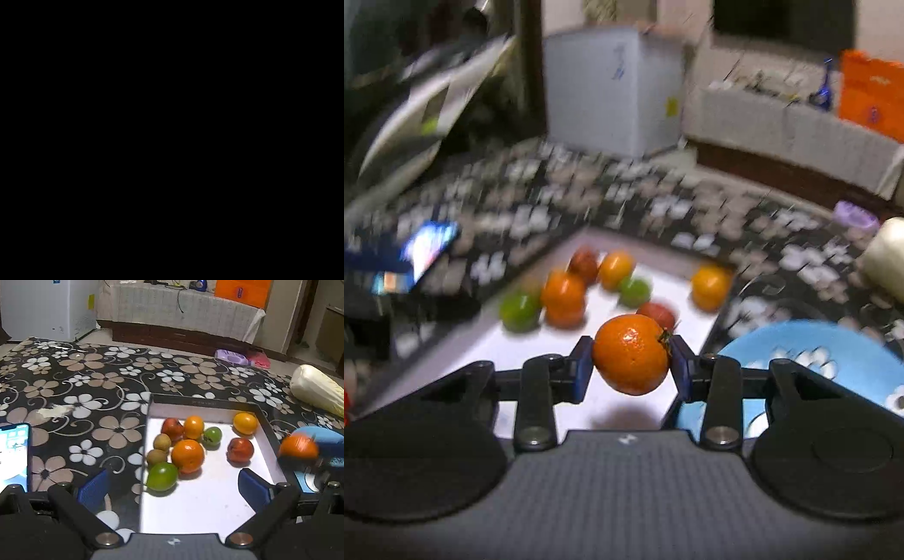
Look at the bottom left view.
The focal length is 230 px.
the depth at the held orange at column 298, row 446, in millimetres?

190

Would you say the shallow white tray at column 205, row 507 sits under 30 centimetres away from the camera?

Yes.

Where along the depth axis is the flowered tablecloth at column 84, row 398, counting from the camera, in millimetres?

375

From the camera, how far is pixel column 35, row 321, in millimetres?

1542

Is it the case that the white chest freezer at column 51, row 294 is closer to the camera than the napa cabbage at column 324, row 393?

No.

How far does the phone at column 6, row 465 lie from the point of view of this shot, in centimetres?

22.4

